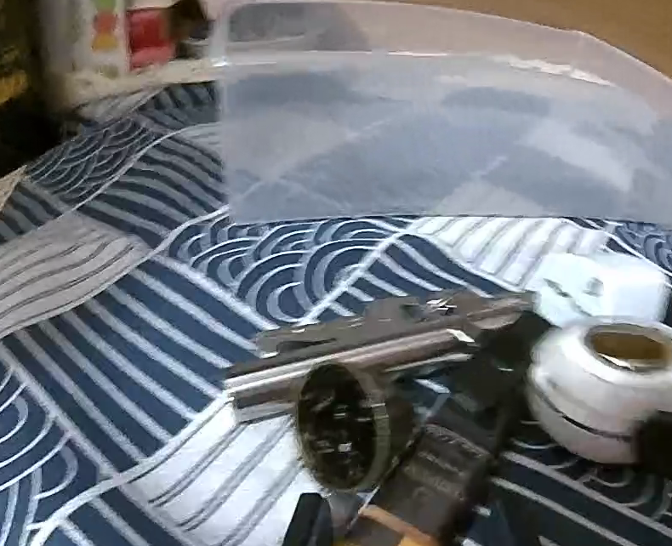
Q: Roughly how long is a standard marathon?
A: About 42.2 kilometres
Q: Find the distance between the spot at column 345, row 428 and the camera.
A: 12.3 cm.
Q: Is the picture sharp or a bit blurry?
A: It is a bit blurry, with soft edges on many of the objects.
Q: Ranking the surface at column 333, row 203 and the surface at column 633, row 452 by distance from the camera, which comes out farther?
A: The surface at column 333, row 203.
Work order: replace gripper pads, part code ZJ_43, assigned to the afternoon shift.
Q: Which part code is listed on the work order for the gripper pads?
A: The part code listed is ZJ_43.
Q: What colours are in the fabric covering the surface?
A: The fabric is navy blue and white, with some grey.
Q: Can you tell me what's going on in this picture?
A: A few small objects, including a shiny metallic item, a dark round piece and a rounded white item, sit close together on a cloth with wavy patterns, with a translucent plastic piece behind them.
